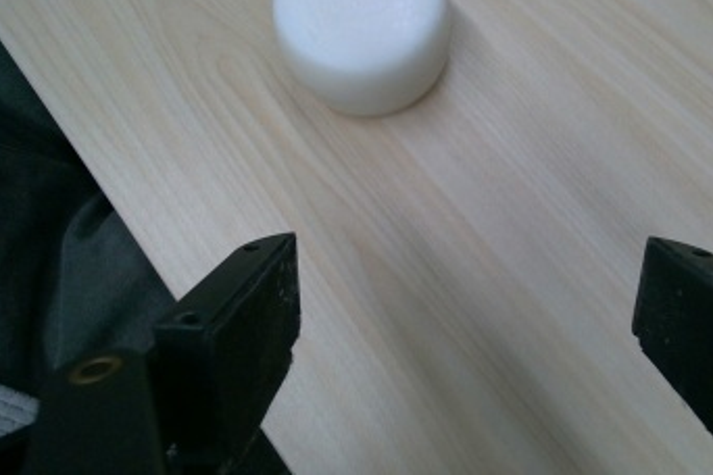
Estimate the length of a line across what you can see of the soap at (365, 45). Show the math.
Actual size ≈ 5.9 cm
Edge pixels: (282, 45), (447, 45)
Size in the image = 447 - 282 = 165 px
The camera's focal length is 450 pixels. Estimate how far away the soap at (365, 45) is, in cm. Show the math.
Depth = focal length * actual size / size in the image = 450 * 5.9 / 165 = 16.1 cm
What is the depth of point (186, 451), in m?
0.07
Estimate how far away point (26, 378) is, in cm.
23.9
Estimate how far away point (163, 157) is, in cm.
18.5
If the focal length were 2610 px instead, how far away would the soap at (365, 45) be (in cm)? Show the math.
Depth = focal length * actual size / size in the image = 2610 * 5.9 / 165 = 93.3 cm
